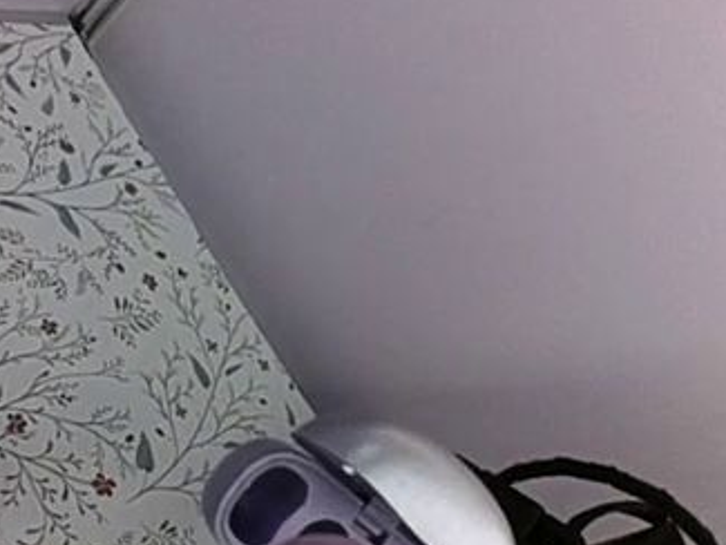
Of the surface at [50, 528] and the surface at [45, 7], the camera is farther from the surface at [45, 7].
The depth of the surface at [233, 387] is 65.8cm.
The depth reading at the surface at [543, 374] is 68.9cm.
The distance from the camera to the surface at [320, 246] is 75.8cm.
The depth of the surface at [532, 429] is 70.2cm.
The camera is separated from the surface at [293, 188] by 76.0cm.
